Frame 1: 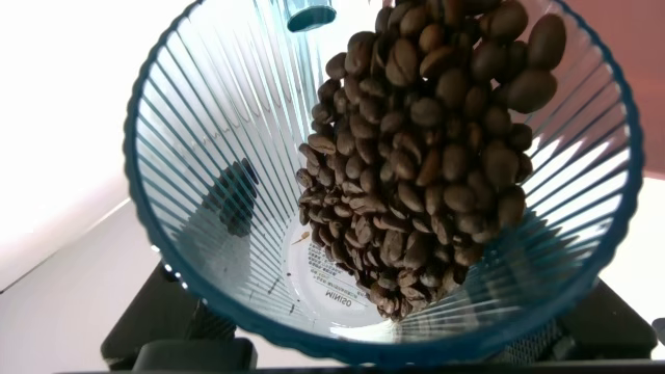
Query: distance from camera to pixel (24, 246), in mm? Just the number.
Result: 489
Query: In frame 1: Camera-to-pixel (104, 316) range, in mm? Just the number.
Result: 469
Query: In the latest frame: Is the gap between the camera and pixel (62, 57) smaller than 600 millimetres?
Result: yes
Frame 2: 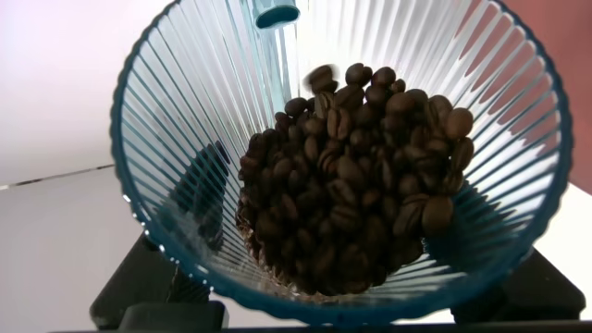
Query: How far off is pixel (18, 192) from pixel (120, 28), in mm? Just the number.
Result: 296
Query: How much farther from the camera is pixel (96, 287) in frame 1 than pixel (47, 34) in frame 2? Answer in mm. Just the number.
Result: 191
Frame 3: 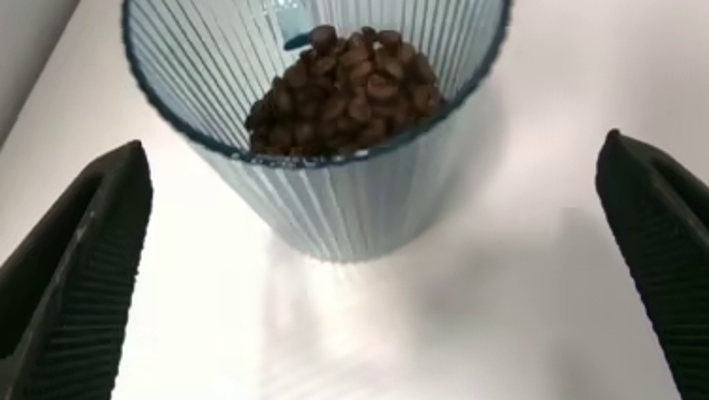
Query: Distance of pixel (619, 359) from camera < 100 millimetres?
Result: no
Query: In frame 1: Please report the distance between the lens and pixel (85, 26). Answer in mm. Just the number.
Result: 330
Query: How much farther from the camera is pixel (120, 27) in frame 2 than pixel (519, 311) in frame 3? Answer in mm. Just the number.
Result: 113
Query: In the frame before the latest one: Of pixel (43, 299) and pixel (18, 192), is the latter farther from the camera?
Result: yes
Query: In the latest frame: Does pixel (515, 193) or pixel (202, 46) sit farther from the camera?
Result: pixel (515, 193)
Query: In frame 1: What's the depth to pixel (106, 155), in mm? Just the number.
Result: 464
